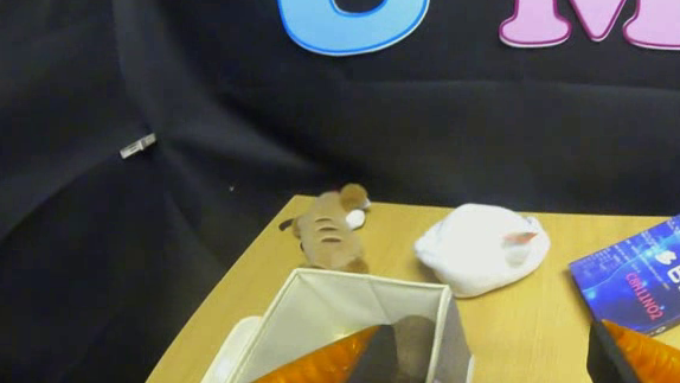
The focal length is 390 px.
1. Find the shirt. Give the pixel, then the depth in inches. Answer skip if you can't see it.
skip
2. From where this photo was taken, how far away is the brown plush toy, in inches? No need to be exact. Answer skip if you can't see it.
28 in, roughly.
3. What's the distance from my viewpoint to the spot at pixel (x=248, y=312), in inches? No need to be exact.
26 in or so.
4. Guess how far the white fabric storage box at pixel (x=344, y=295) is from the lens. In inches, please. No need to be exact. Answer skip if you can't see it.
Depth: 18 in.
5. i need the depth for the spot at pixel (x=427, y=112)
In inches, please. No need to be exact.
It's 28 in away.
